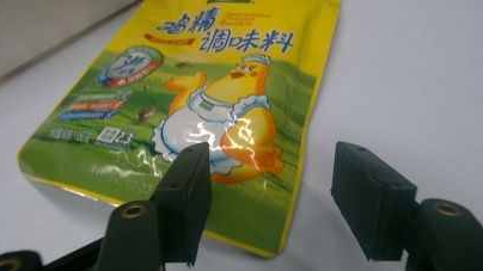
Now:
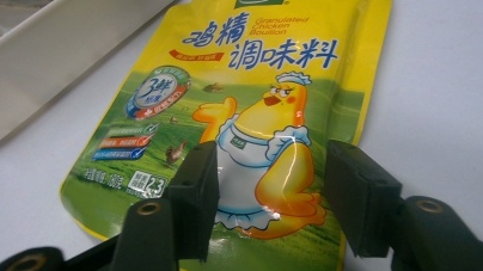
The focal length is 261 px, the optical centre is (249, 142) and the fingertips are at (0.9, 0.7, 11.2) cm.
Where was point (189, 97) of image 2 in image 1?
[162, 70]
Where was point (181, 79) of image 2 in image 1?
[154, 56]
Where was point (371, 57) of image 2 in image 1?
[321, 52]
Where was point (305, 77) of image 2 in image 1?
[266, 57]
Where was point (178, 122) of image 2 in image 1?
[151, 90]
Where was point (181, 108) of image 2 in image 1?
[154, 78]
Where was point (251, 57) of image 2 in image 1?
[220, 42]
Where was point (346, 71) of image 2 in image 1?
[301, 58]
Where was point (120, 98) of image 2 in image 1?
[90, 72]
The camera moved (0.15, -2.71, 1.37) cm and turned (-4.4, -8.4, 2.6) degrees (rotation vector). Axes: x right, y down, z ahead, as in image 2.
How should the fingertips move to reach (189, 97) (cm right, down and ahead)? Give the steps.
In image 1: (162, 70)
Lens distortion: small
Without the rotation = (162, 70) rotated by (4.4, 8.4, -2.6) degrees = (198, 54)
Disparity in y = 54 - 97 = -43 px
Pixels from centre = 54 - 142 = -88 px
Depth = (focal length * move down - pixels from centre * move ahead) / disparity = (261 * (-2.71) - (-88) * 1.37) / (-43) = (-707.31 - (-120.56)) / (-43) = -586.75 / (-43) = 13.6 cm
Right of the camera = (x - centre x) * depth / focal length = (189 - 249) * 13.6 / 261 = -3.1 cm
Down from the camera = (y - centre y) * depth / focal length = (97 - 142) * 13.6 / 261 = -2.3 cm
From the fingertips = (right, down, depth) - fingertips = (-3.1, -2.3, 13.6) - (0.9, 0.7, 11.2) = (-4.0, -3.0, 2.4) cm
Between the fingers? no
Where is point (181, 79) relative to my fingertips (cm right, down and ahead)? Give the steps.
In image 1: (154, 56)
Lens distortion: small
Without the rotation = (154, 56) rotated by (4.4, 8.4, -2.6) degrees = (189, 41)
Disparity in y = 41 - 79 = -38 px
Pixels from centre = 41 - 142 = -101 px
Depth = (focal length * move down - pixels from centre * move ahead) / disparity = (261 * (-2.71) - (-101) * 1.37) / (-38) = (-707.31 - (-138.37)) / (-38) = -568.94 / (-38) = 15.0 cm
Right of the camera = (x - centre x) * depth / focal length = (181 - 249) * 15.0 / 261 = -3.9 cm
Down from the camera = (y - centre y) * depth / focal length = (79 - 142) * 15.0 / 261 = -3.6 cm
From the fingertips = (right, down, depth) - fingertips = (-3.9, -3.6, 15.0) - (0.9, 0.7, 11.2) = (-4.8, -4.3, 3.8) cm
Between the fingers? no
